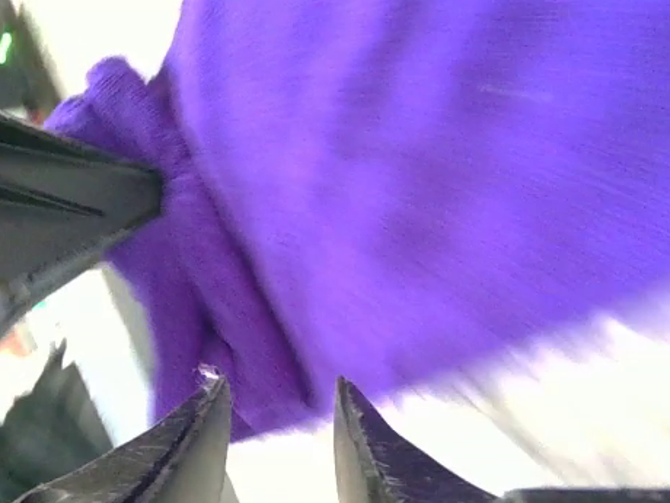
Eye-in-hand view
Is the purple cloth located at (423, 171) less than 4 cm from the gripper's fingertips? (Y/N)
N
